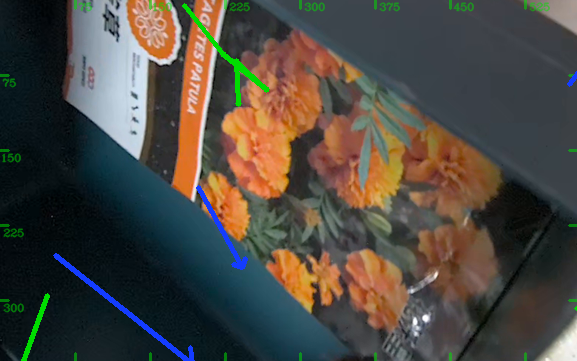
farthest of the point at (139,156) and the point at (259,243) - the point at (139,156)
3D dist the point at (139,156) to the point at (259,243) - 58 mm
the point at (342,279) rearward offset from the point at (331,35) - 83 mm
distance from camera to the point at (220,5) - 136 mm
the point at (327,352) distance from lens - 215 mm
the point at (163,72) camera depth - 169 mm
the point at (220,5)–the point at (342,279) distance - 81 mm
